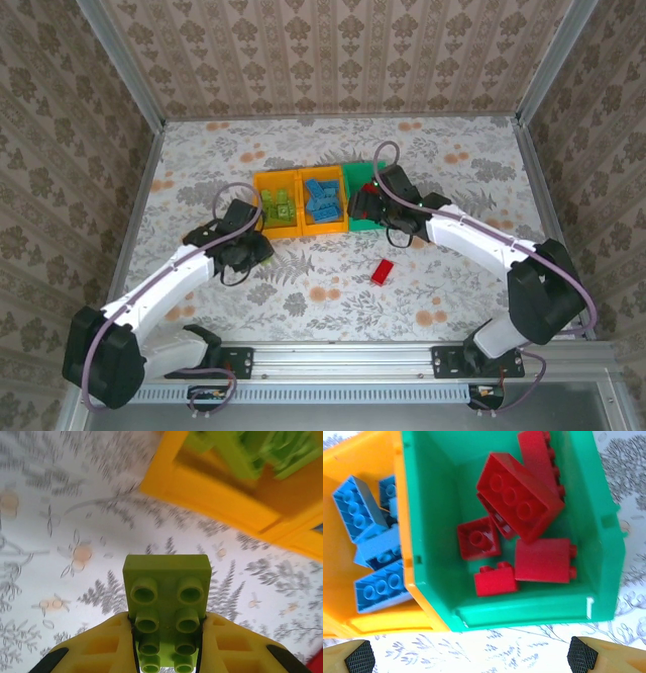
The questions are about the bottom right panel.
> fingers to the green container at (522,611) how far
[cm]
7.5
